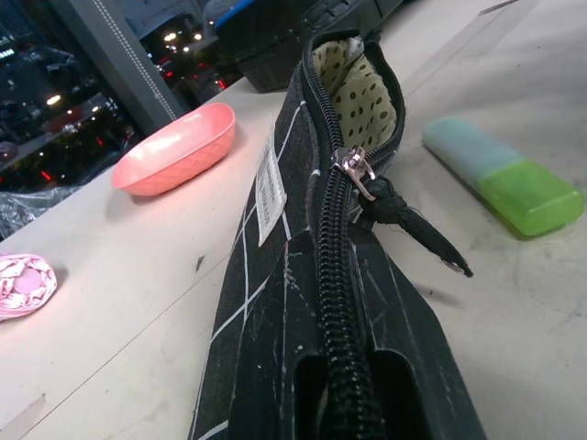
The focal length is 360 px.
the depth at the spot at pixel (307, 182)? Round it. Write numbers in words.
Eleven centimetres.

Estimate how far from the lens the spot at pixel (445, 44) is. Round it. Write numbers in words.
Thirty-six centimetres.

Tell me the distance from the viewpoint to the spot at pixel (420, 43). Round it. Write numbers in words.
Forty centimetres.

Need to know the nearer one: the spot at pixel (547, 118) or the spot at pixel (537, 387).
The spot at pixel (537, 387).

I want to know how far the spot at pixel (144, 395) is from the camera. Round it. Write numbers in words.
Eighteen centimetres.

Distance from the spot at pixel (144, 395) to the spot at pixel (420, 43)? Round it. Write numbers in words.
Forty-two centimetres.

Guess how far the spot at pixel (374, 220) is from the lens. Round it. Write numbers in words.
Ten centimetres.

